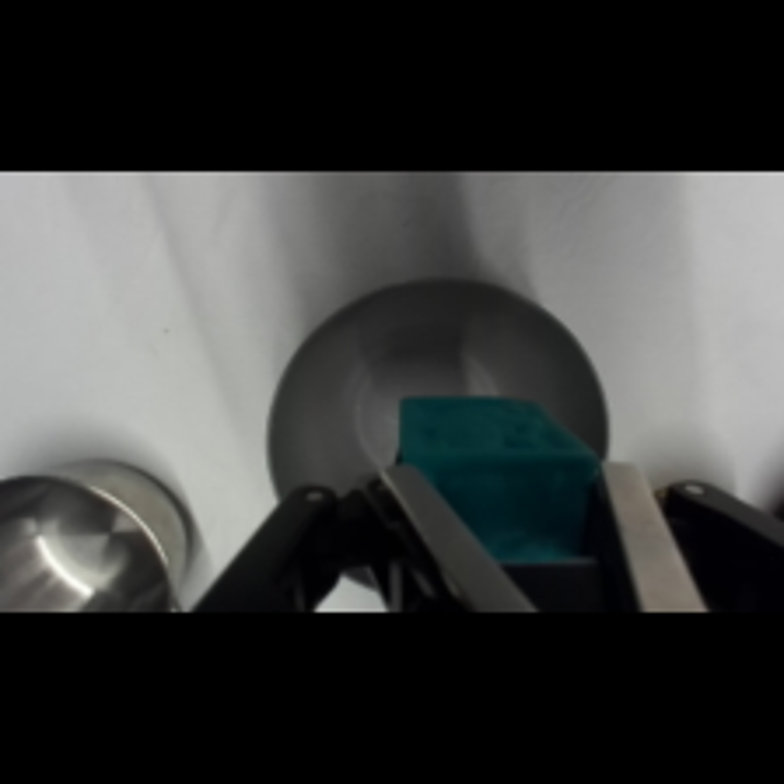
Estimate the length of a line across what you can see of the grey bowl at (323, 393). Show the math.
True size ≈ 15.6 cm
Edge pixels: (275, 401), (587, 359)
Size in the image = √((587 - 275)² + (401 - 359)²) = 315 px
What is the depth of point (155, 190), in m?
0.242
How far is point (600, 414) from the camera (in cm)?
21.4
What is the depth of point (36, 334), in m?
0.260
